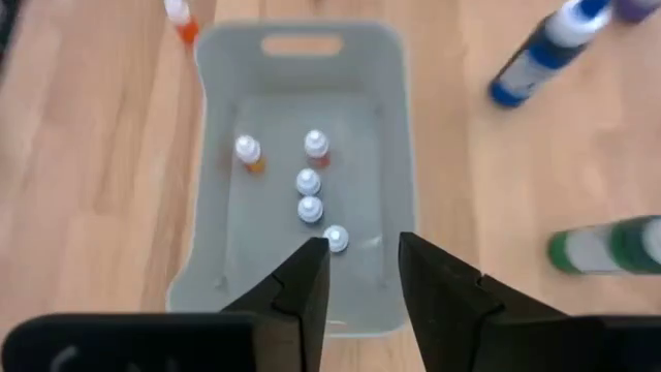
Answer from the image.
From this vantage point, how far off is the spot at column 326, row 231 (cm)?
Roughly 25.0 cm.
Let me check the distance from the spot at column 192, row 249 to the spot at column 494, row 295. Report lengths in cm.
I'd say 17.9 cm.
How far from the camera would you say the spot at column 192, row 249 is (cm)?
About 20.1 cm from the camera.
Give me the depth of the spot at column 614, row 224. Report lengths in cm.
The camera is 20.4 cm from the spot at column 614, row 224.
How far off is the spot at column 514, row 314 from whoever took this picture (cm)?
5.8 cm from the camera.
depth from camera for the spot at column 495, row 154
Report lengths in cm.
It's 27.9 cm away.
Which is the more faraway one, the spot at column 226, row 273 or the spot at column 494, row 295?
I think the spot at column 226, row 273.
